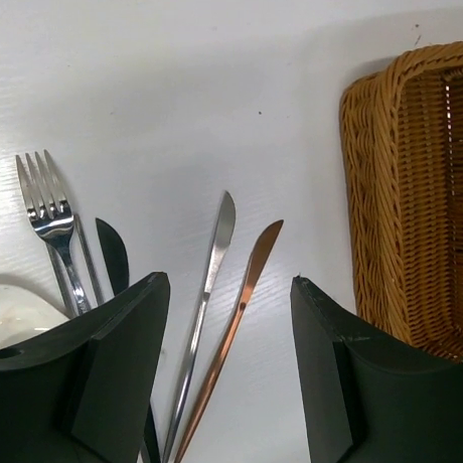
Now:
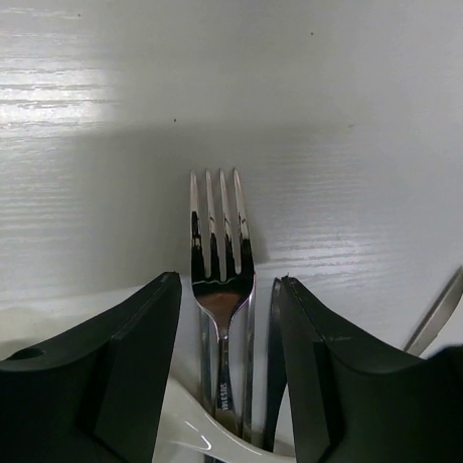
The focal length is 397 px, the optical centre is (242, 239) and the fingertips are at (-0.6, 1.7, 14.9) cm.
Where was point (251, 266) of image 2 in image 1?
[69, 207]
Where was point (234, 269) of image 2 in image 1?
[58, 211]
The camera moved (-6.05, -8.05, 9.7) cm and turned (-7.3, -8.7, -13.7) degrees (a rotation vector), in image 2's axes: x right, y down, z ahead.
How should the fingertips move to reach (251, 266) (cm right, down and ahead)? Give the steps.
In image 1: (69, 207)
Lens distortion: small
Without the rotation = (69, 207) rotated by (7.3, 8.7, 13.7) degrees = (151, 126)
Disparity in y = 126 - 266 = -140 px
Pixels from centre = 126 - 239 = -113 px
Depth = (focal length * move down - pixels from centre * move ahead) / disparity = (397 * (-8.05) - (-113) * 9.7) / (-140) = (-3195.85 - (-1096.1)) / (-140) = -2099.75 / (-140) = 15.0 cm
Right of the camera = (x - centre x) * depth / focal length = (251 - 242) * 15.0 / 397 = 0.3 cm
Down from the camera = (y - centre y) * depth / focal length = (266 - 239) * 15.0 / 397 = 1.0 cm
From the fingertips = (right, down, depth) - fingertips = (0.3, 1.0, 15.0) - (-0.6, 1.7, 14.9) = (0.9, -0.7, 0.1) cm
Between the fingers? maybe
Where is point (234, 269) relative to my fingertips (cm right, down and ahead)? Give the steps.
In image 1: (58, 211)
Lens distortion: small
Without the rotation = (58, 211) rotated by (7.3, 8.7, 13.7) degrees = (140, 128)
Disparity in y = 128 - 269 = -141 px
Pixels from centre = 128 - 239 = -111 px
Depth = (focal length * move down - pixels from centre * move ahead) / disparity = (397 * (-8.05) - (-111) * 9.7) / (-141) = (-3195.85 - (-1076.7)) / (-141) = -2119.15 / (-141) = 15.0 cm
Right of the camera = (x - centre x) * depth / focal length = (234 - 242) * 15.0 / 397 = -0.3 cm
Down from the camera = (y - centre y) * depth / focal length = (269 - 239) * 15.0 / 397 = 1.1 cm
From the fingertips = (right, down, depth) - fingertips = (-0.3, 1.1, 15.0) - (-0.6, 1.7, 14.9) = (0.3, -0.6, 0.1) cm
Between the fingers? yes
